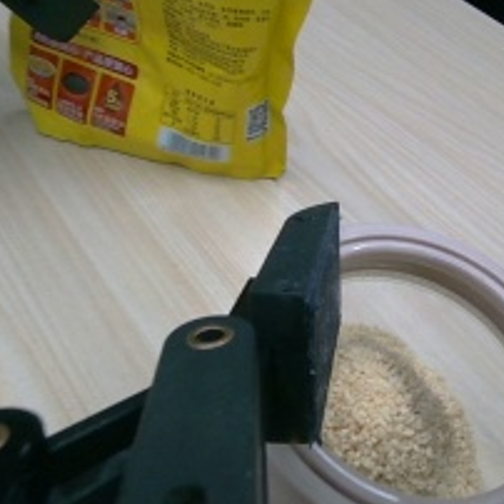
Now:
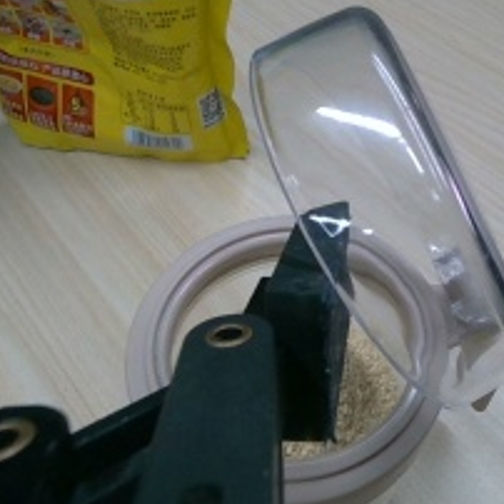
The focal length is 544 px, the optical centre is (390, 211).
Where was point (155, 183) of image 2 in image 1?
[183, 192]
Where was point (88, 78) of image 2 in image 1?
[132, 71]
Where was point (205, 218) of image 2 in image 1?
[235, 235]
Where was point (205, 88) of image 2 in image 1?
[257, 98]
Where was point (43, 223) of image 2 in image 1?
[57, 218]
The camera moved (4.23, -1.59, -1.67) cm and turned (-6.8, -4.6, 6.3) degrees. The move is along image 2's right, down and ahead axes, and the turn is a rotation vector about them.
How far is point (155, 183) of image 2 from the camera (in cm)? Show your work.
In image 1: (183, 192)
Lens distortion: small
Without the rotation = (183, 192) rotated by (6.8, 4.6, -6.3) degrees = (226, 148)
Parallax in x = 226 - 155 = 71 px
Pixels from centre = 226 - 390 = -164 px
Depth = (focal length * move right - pixels from centre * move ahead) / parallax = (544 * 4.23 - (-164) * (-1.67)) / 71 = (2301.12 - 273.88) / 71 = 2027.24 / 71 = 28.6 cm
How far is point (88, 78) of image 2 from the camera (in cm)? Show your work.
In image 1: (132, 71)
Lens distortion: small
Without the rotation = (132, 71) rotated by (6.8, 4.6, -6.3) degrees = (159, 33)
Parallax in x = 159 - 88 = 71 px
Pixels from centre = 159 - 390 = -231 px
Depth = (focal length * move right - pixels from centre * move ahead) / parallax = (544 * 4.23 - (-231) * (-1.67)) / 71 = (2301.12 - 385.77) / 71 = 1915.35 / 71 = 27.0 cm
